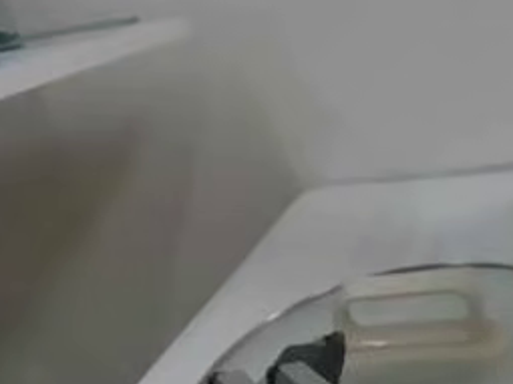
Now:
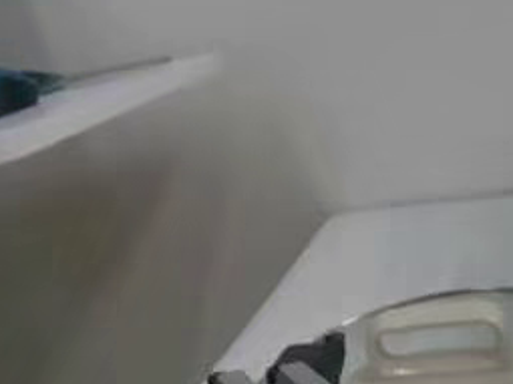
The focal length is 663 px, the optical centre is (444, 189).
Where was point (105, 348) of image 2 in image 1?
[69, 322]
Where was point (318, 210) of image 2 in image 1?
[291, 182]
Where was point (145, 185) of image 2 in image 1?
[112, 155]
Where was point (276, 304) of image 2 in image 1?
[244, 276]
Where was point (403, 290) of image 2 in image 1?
[375, 263]
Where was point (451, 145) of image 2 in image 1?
[428, 119]
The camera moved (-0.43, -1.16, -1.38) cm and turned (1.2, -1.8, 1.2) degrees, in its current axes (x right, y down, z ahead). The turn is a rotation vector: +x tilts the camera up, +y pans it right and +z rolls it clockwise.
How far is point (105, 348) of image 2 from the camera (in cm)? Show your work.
In image 1: (69, 322)
Lens distortion: small
Corrected for the turn = (69, 322) rotated by (-1.2, 1.8, -1.2) degrees = (97, 342)
Shift in x = 97 − 105 = -8 px, too small to triangulate
Depth ≈ 89.5 cm
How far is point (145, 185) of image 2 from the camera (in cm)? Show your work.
In image 1: (112, 155)
Lens distortion: small
Corrected for the turn = (112, 155) rotated by (-1.2, 1.8, -1.2) degrees = (137, 176)
Shift in y = 176 − 185 = -9 px, too small to triangulate
Depth ≈ 80.6 cm
